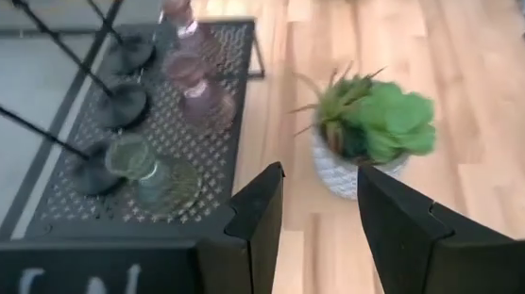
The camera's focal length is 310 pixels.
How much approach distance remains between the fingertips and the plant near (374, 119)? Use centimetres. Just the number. 21.8
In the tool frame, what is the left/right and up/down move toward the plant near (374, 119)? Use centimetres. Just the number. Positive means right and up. (7.6, -5.0)
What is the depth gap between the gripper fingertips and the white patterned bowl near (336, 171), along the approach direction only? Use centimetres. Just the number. 23.6
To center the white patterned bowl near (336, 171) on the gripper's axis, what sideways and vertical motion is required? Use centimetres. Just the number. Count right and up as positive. (4.1, -12.2)
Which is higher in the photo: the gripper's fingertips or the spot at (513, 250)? the gripper's fingertips
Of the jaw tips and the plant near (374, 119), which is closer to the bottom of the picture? the jaw tips
